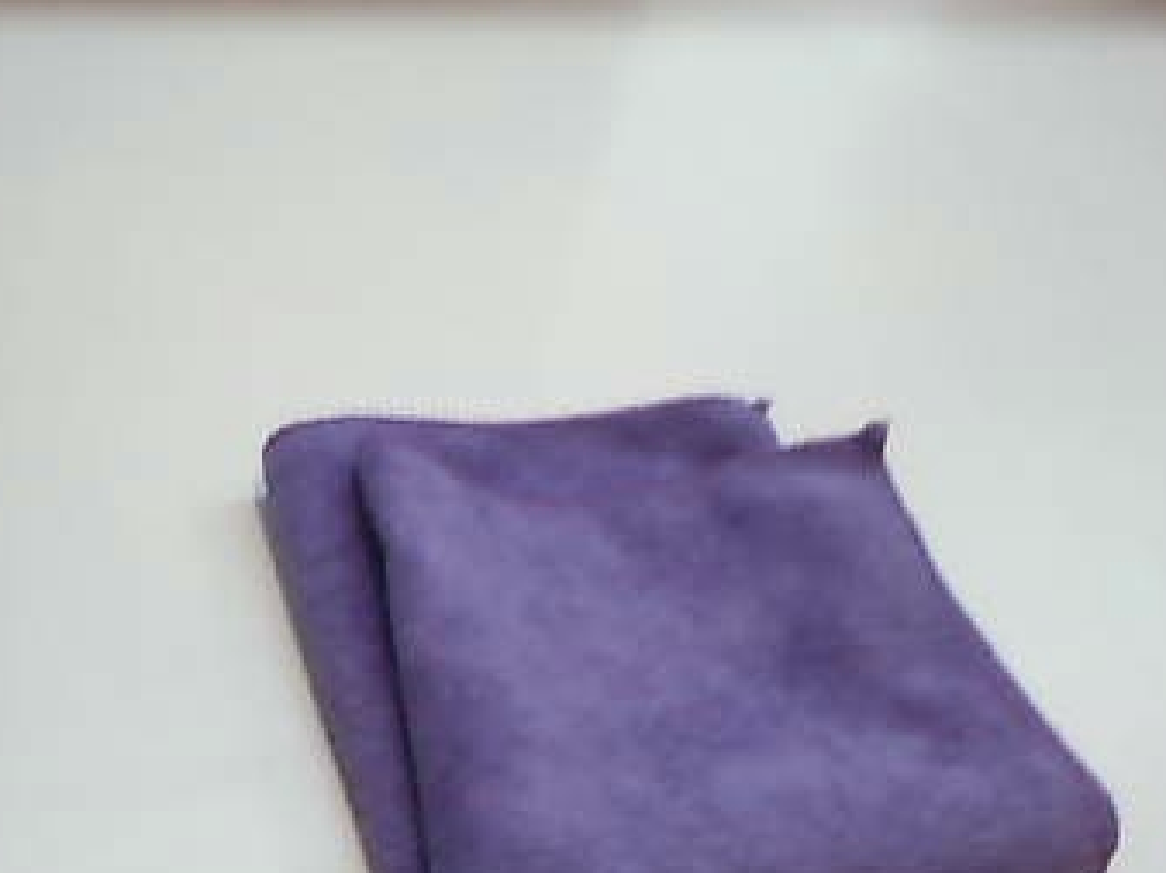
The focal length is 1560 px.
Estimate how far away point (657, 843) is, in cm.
30.1
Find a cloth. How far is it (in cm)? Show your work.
Position in the image: (688, 695)
Opposite edges: (329, 739), (979, 628)
Span in pixels = sqrt((979 - 329)**2 + (739 - 628)**2) = 659 px
Real span ~ 15.6 cm
Depth = focal length * real span / span in pixels = 1560 * 15.6 / 659 = 36.9 cm
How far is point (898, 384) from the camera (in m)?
0.49
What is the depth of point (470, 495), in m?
0.38
